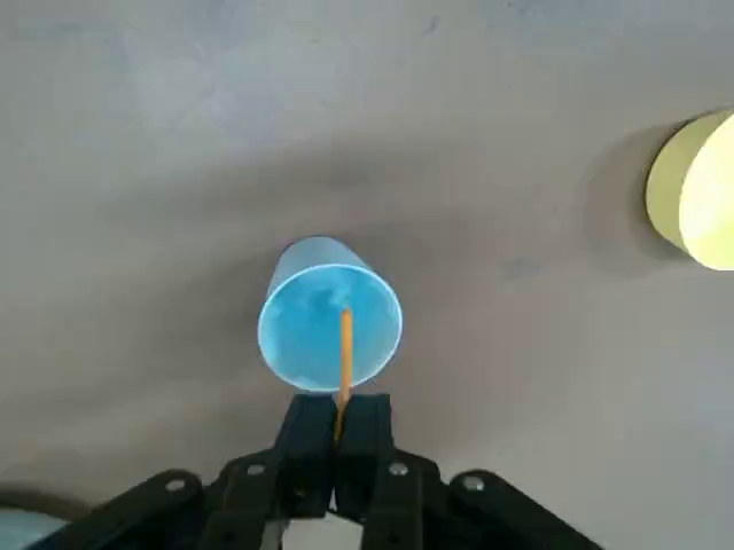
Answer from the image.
the blue IKEA cup at x=310, y=332 distance from the brown table at x=172, y=149 - 5.5 inches
the spot at x=569, y=116 camera depth - 12.1 inches
the brown table at x=172, y=149 z-depth - 10.4 inches
